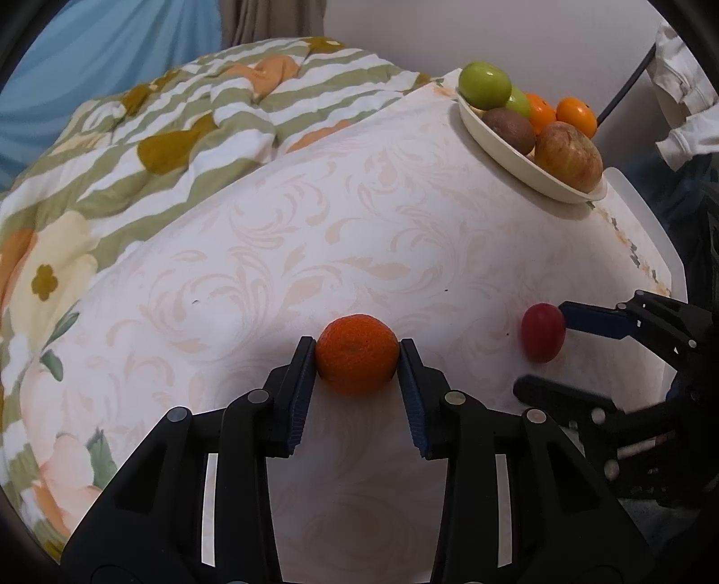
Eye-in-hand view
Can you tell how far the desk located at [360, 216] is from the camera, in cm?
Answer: 17.0 cm
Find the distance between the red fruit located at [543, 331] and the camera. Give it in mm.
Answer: 126 mm
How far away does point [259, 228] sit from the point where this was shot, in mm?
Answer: 157 mm
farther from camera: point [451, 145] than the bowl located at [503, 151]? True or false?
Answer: True
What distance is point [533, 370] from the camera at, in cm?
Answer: 13.7 cm
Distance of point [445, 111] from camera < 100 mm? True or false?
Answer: False
